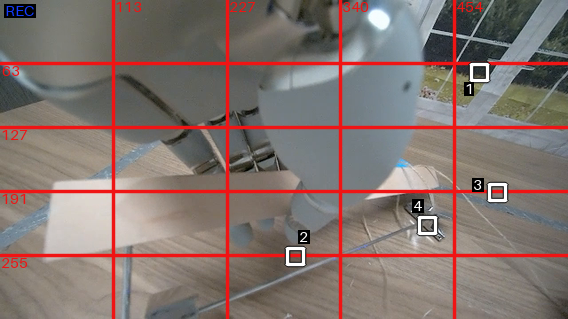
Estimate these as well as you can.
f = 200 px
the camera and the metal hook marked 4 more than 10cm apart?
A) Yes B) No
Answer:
A
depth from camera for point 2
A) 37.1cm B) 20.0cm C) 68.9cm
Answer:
B
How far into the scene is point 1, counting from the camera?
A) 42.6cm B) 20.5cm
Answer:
A
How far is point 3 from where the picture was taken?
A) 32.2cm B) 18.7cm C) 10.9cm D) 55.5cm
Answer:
A
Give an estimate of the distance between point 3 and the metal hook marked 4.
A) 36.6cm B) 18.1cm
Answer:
B
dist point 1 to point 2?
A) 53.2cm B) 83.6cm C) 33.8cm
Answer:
A
